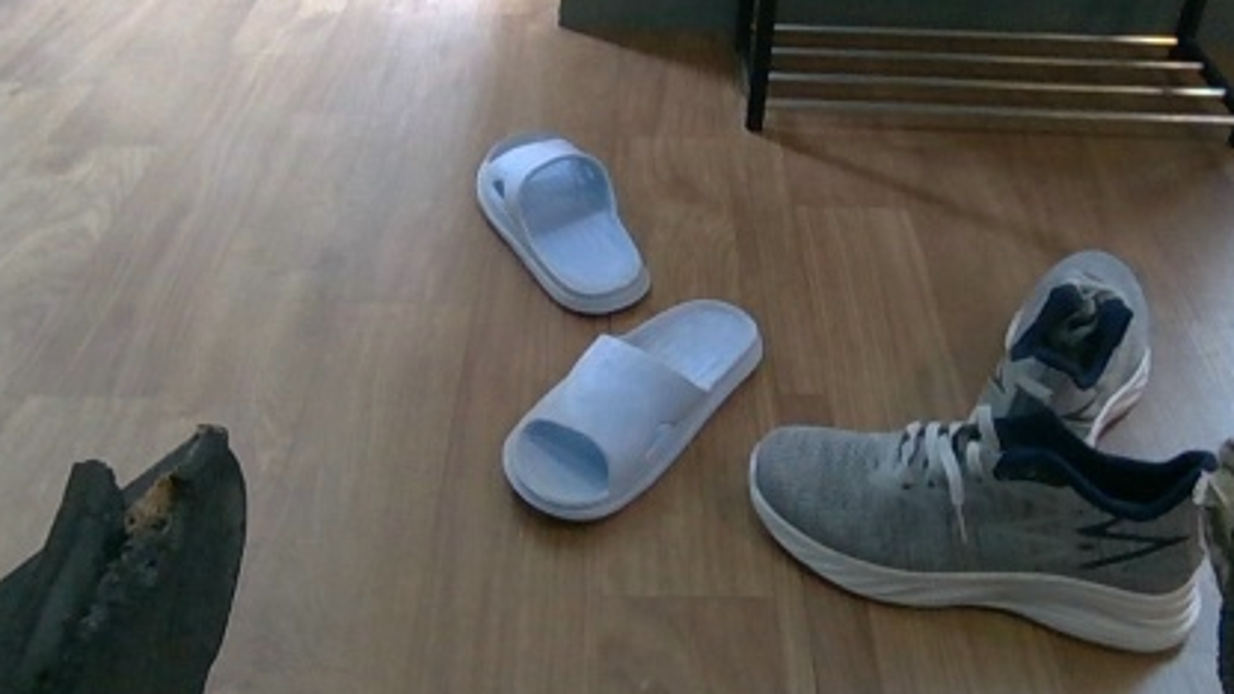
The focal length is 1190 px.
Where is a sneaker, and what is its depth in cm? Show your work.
Pixel: (1001, 514)
Endpoints: (960, 604), (998, 418)
Size in pixels = sqrt((998 - 960)^2 + (604 - 418)^2) = 190 px
Real size: about 11.0 cm
Depth = focal length * real size / size in pixels = 1190 * 11.0 / 190 = 68.9 cm
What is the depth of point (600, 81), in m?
1.326
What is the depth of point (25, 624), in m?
0.079
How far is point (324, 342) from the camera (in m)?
0.938
